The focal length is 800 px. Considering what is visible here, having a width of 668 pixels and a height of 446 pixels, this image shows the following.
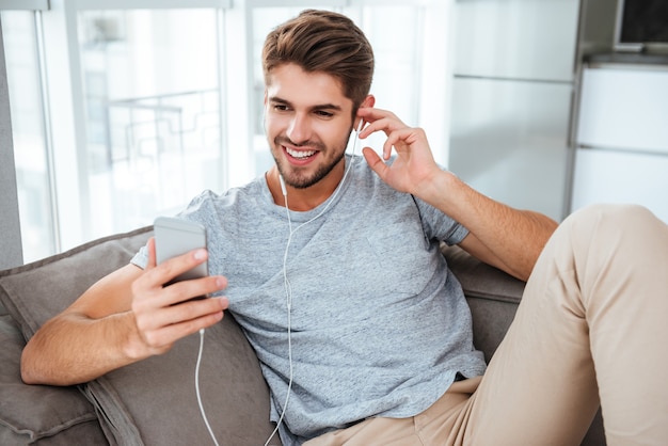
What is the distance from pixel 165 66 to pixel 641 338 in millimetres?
2096

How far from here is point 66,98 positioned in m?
2.21

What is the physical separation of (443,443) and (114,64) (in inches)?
67.4

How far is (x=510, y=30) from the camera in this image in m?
3.87

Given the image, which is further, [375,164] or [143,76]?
[143,76]

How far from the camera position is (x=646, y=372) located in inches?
46.4

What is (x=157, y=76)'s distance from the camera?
280 cm

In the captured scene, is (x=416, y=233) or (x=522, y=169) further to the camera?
(x=522, y=169)

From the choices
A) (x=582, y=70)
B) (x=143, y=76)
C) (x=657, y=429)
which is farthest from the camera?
(x=582, y=70)

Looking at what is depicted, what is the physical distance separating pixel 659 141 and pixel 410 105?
1285 mm

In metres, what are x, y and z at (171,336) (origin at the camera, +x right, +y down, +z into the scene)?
(-0.24, 0.17, 1.19)

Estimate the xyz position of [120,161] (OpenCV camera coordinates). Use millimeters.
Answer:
(-727, -208, 2707)

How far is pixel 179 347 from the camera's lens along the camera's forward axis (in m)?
1.50

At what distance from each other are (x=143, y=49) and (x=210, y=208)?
1296 mm

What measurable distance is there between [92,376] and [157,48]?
1695mm

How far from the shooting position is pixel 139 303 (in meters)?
1.18

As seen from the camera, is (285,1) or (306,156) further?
(285,1)

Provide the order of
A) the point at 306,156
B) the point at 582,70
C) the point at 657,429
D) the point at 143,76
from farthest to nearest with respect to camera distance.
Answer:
the point at 582,70 → the point at 143,76 → the point at 306,156 → the point at 657,429

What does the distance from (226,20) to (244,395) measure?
1.81 metres

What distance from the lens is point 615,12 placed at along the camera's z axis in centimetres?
399

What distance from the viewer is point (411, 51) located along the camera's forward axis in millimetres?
4258

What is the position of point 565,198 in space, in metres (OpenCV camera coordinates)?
(1.15, -0.12, 3.96)

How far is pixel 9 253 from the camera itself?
1.81m
